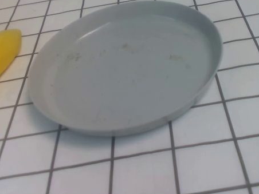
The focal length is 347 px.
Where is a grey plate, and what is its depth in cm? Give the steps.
Position in the image: (124, 66)
Opposite edges: (29, 95), (222, 43)
Apparent span = √((222 - 29)² + (95 - 43)²) = 200 px
Actual span ≈ 18.8 cm
Distance = focal length × actual span / apparent span = 347 × 18.8 / 200 = 32.6 cm
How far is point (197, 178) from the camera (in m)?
0.251
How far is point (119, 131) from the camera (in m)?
0.277
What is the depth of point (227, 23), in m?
0.392
